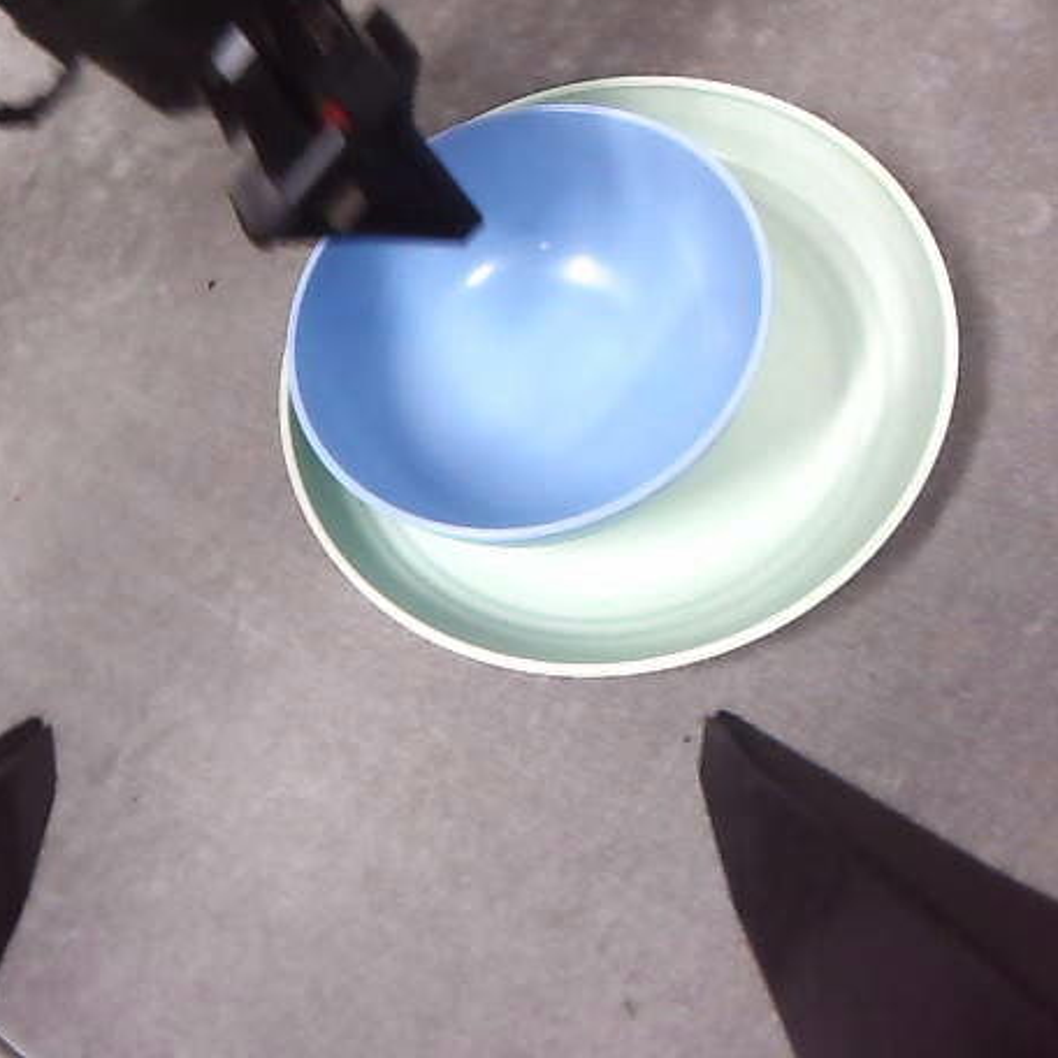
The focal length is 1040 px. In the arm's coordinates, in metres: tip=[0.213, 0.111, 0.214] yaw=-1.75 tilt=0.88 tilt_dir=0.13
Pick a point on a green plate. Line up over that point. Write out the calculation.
Green plate: pixel (815, 472)
Going straight down, the gripper lands at: (619, 896)
Error right in the picture ≈ 0.068 m
Error up in the picture ≈ 0.113 m
Picture right, in the arm's axes = (cos(yaw), sin(yaw)) = (cos(-1.75), sin(-1.75)) = (-0.178, -0.984)
Picture up, in the arm's axes = (-sin(yaw), cos(yaw)) = (0.984, -0.178)
Move = error right × picture right + error up × picture up = 0.068 × (-0.178, -0.984) + 0.113 × (0.984, -0.178) = (0.099, -0.087) m
Goal = tip + move = (0.213, 0.111) + (0.099, -0.087) = (0.312, 0.024) m
Length of the move = √(0.099² + (-0.087)²) = 0.132 m
Lined up already (within 0.02 m)? 0.132 ≥ 0.02, so no
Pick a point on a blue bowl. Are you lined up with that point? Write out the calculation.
Blue bowl: pixel (506, 383)
Going straight down, the gripper lands at: (619, 896)
Error right in the picture ≈ -0.021 m
Error up in the picture ≈ 0.160 m
Picture right, in the arm's axes = (cos(yaw), sin(yaw)) = (cos(-1.75), sin(-1.75)) = (-0.178, -0.984)
Picture up, in the arm's axes = (-sin(yaw), cos(yaw)) = (0.984, -0.178)
Move = error right × picture right + error up × picture up = -0.021 × (-0.178, -0.984) + 0.160 × (0.984, -0.178) = (0.161, -0.008) m
Goal = tip + move = (0.213, 0.111) + (0.161, -0.008) = (0.374, 0.103) m
Length of the move = √(0.161² + (-0.008)²) = 0.161 m
Lined up (within 0.02 m)? 0.161 ≥ 0.02, so no
